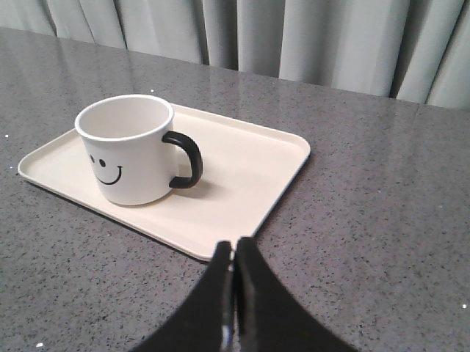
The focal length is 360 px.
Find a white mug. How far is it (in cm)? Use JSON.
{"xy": [129, 138], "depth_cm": 32.2}
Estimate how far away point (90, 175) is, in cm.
42.8
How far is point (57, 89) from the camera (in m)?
0.631
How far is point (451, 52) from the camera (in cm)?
50.1
